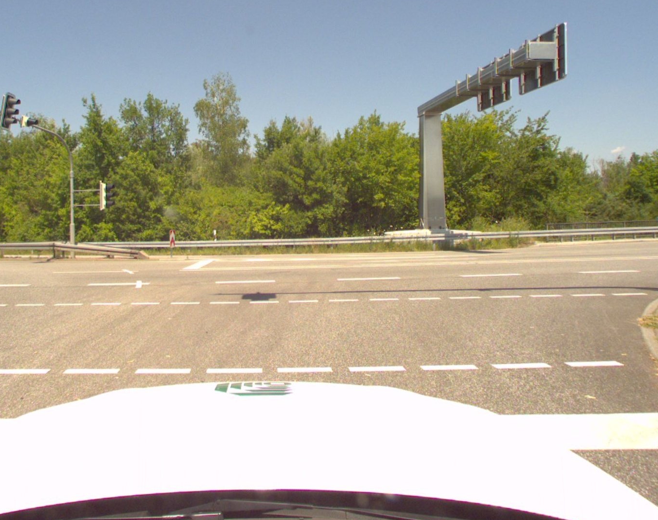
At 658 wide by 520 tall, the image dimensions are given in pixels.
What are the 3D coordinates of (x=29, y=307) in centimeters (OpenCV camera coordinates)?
(-518, 85, 753)

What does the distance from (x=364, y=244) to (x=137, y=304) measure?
18.7m

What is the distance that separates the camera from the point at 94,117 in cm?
2717

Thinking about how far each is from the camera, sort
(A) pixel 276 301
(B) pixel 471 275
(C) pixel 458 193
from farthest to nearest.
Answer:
1. (C) pixel 458 193
2. (B) pixel 471 275
3. (A) pixel 276 301

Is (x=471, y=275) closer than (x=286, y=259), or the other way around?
(x=471, y=275)

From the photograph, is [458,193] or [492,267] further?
[458,193]

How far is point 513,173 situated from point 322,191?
14502 mm

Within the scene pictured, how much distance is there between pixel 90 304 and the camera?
25.9 ft

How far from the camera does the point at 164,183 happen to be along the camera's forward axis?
2879cm

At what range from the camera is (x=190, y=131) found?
34.7 meters

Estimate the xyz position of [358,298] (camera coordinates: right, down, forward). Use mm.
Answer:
(465, 643, 8755)

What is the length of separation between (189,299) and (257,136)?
82.1 feet

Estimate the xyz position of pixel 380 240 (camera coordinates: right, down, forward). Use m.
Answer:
(2.53, -1.06, 25.33)

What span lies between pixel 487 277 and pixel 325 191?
51.7 ft

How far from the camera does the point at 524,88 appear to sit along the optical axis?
20.3m

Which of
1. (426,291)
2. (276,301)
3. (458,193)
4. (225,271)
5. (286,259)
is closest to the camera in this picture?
(276,301)

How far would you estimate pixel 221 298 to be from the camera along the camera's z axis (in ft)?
28.4

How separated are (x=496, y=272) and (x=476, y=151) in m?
21.7

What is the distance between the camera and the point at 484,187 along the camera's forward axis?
32077 mm

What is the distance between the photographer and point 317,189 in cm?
2649

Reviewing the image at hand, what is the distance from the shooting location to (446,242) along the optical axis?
2677 centimetres

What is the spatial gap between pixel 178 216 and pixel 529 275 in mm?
21026

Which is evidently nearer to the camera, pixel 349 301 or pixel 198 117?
pixel 349 301
